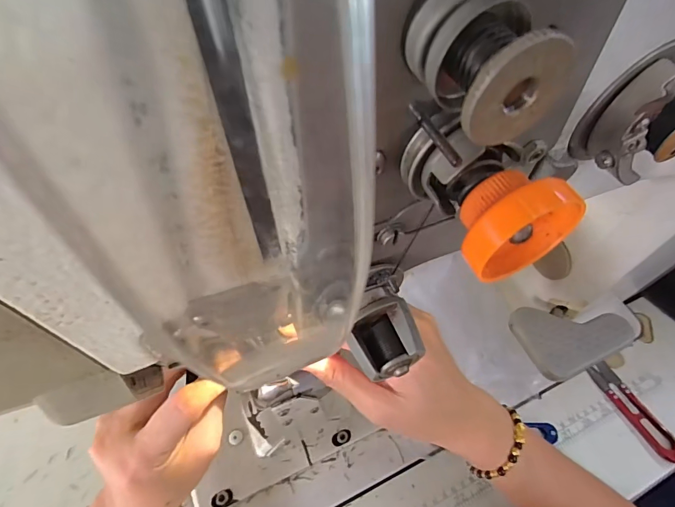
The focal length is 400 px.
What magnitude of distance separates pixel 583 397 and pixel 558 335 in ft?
0.326

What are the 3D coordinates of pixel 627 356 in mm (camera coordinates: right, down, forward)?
(325, 115, 417)

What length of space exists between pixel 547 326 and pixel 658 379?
0.168 meters

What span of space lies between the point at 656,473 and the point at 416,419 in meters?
0.301

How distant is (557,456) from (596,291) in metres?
0.146

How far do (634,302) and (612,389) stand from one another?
0.141 meters

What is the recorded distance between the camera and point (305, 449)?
370 mm

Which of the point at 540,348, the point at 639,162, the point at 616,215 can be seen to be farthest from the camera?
the point at 540,348

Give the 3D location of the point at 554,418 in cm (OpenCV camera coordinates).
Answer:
(22.0, 16.7, 38.3)

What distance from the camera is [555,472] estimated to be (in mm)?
262

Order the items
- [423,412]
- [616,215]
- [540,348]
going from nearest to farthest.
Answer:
[423,412]
[616,215]
[540,348]

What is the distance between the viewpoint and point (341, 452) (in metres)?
0.376

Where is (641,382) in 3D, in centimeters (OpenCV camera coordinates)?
(32.7, 13.8, 39.8)

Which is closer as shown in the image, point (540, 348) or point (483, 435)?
point (483, 435)

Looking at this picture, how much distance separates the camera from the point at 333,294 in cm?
11.6

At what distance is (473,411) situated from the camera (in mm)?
244

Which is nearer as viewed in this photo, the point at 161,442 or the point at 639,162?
the point at 639,162

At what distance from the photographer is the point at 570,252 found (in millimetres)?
313

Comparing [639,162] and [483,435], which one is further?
[483,435]

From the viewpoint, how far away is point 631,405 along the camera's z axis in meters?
0.378

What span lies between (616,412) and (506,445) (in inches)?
8.63

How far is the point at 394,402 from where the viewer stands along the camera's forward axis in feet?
0.740

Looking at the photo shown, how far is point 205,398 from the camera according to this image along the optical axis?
0.212m
